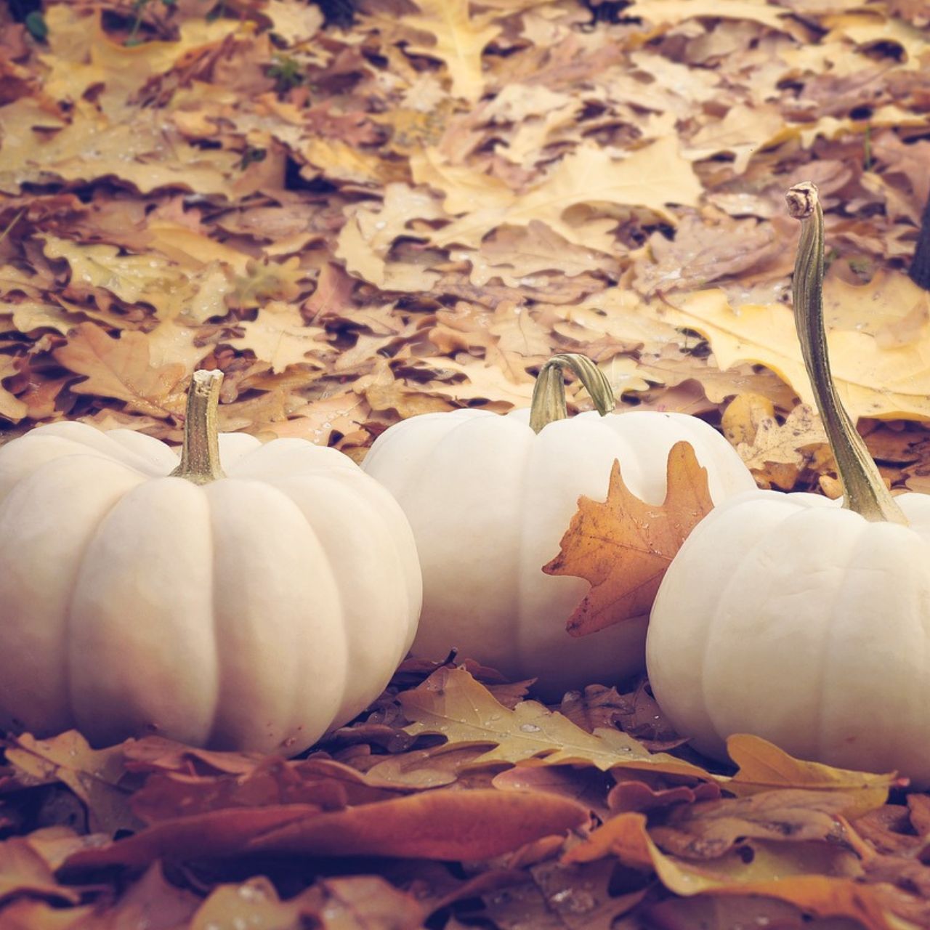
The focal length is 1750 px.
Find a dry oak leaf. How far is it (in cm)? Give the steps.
Pixel: (521, 731)
Edges: (398, 697), (710, 776)
Size in pixels = √((710 - 398)² + (776 - 697)²) = 322 px
Physical size ≈ 8.3 cm
Distance from the camera = focal length · physical size / size in pixels = 1750 · 8.3 / 322 = 45.1 cm
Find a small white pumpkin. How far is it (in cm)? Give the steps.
Pixel: (524, 519)
Edges: (435, 658), (611, 394)
Size in pixels = √((611 - 435)² + (658 - 394)²) = 317 px
Physical size ≈ 8.9 cm
Distance from the camera = focal length · physical size / size in pixels = 1750 · 8.9 / 317 = 49.1 cm
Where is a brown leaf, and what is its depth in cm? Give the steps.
Pixel: (352, 830)
Edges: (66, 863), (587, 814)
Size in pixels = √((587 - 66)² + (863 - 814)²) = 523 px
Physical size ≈ 11.4 cm
Distance from the camera = focal length · physical size / size in pixels = 1750 · 11.4 / 523 = 38.1 cm
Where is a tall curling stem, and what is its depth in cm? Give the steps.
Pixel: (820, 377)
Edges: (790, 189), (867, 519)
Size in pixels = √((867 - 790)² + (519 - 189)²) = 339 px
Physical size ≈ 8.7 cm
Distance from the camera = focal length · physical size / size in pixels = 1750 · 8.7 / 339 = 44.9 cm
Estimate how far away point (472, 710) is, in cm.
45.7
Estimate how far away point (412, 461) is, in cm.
50.8
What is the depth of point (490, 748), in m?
0.443
